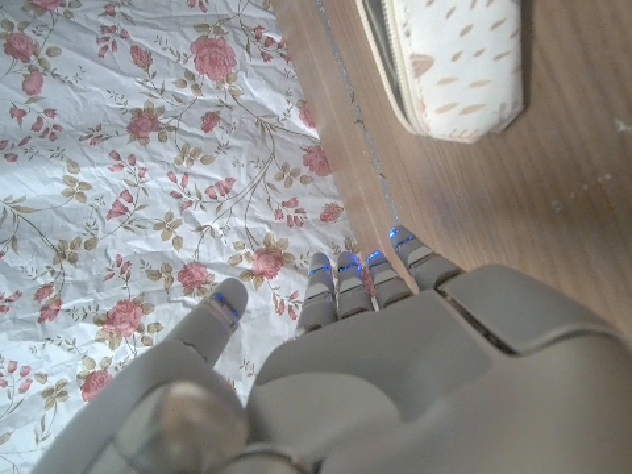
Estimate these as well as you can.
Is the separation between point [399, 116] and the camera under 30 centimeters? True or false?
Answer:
True.
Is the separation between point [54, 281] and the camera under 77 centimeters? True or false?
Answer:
True.
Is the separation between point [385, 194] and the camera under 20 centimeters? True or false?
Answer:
False.
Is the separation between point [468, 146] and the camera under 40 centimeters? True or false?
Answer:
True.
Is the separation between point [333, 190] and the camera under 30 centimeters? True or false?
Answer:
False.
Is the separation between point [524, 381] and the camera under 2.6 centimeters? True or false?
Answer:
False.
